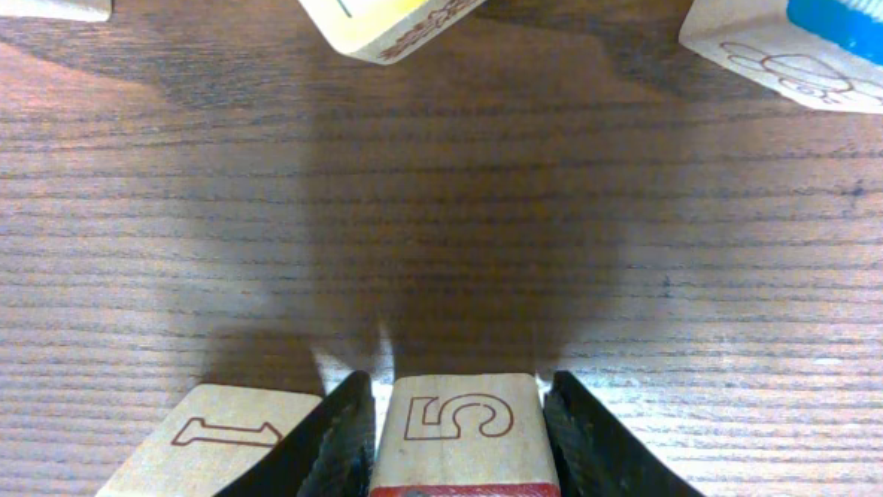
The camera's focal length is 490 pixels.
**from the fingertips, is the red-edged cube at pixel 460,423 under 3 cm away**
Yes

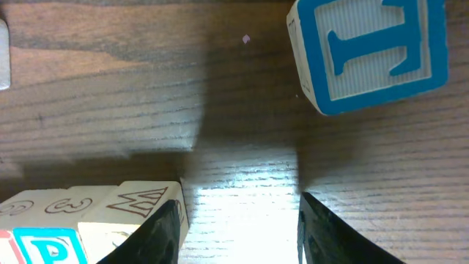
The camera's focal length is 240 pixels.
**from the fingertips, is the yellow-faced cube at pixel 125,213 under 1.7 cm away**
No

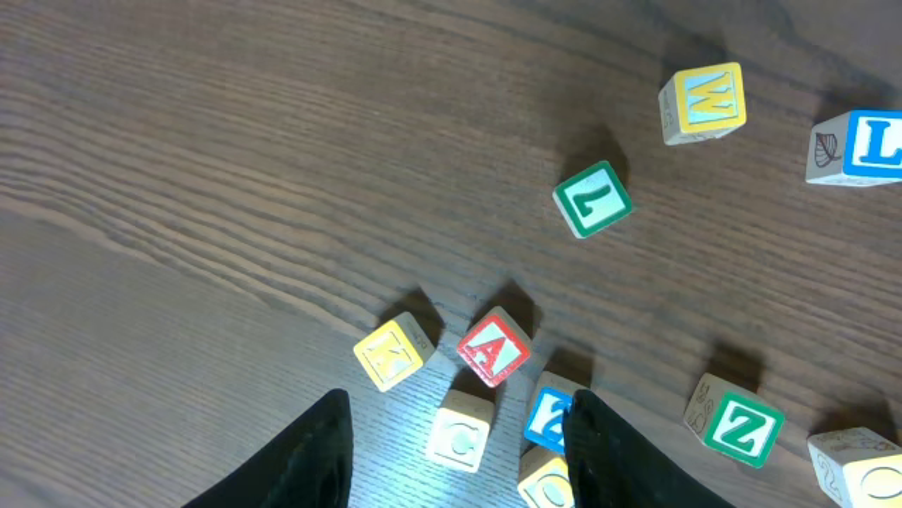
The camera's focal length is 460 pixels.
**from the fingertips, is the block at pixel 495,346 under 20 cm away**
Yes

